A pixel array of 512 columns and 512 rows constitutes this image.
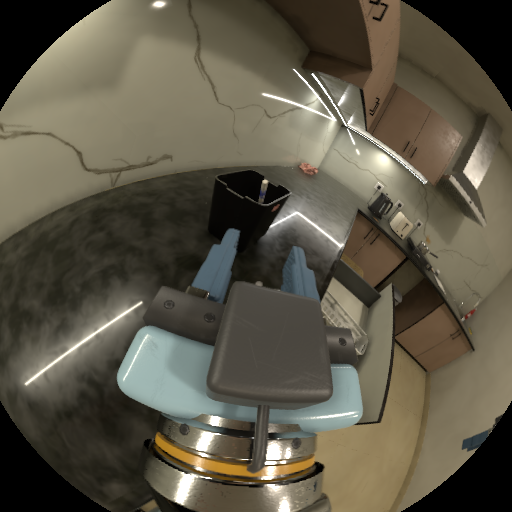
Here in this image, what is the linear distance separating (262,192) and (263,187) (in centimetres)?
1.7

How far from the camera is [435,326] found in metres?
1.053

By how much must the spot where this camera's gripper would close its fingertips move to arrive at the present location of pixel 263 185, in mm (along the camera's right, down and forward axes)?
(4, -87, 59)

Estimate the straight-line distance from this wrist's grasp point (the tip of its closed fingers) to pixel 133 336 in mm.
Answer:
215

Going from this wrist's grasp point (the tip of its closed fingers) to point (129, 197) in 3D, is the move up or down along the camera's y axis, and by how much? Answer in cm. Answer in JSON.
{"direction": "up", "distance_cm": 15.1}

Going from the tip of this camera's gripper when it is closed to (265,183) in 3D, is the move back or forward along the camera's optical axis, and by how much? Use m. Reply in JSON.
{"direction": "forward", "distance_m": 0.053}

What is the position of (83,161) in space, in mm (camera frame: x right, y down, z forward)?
(-426, -233, 241)

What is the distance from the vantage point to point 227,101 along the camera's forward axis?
1.481 ft

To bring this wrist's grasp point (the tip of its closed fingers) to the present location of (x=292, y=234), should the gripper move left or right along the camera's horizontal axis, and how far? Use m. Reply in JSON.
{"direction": "right", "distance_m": 0.102}

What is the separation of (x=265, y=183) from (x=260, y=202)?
0.238 feet

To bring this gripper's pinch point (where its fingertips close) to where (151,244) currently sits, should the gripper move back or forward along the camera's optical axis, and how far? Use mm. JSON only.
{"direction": "forward", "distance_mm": 148}

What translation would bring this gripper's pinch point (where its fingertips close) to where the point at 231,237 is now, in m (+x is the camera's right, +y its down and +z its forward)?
(-0.025, -0.010, -0.023)

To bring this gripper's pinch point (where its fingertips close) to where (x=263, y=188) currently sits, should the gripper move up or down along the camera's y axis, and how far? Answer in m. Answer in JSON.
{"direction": "up", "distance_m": 0.086}

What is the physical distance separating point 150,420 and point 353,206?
1.457 m

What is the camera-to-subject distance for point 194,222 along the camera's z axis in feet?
1.296

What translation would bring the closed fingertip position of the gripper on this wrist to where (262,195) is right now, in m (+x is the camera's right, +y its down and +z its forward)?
(0.004, -0.085, 0.093)

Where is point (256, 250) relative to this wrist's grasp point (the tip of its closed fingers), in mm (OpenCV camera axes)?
(-5, -8, 248)

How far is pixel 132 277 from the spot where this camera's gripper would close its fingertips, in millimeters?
234

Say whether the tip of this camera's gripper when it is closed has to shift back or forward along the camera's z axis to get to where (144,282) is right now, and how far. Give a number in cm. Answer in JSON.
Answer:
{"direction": "forward", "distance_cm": 9.3}

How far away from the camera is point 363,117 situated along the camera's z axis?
0.780m
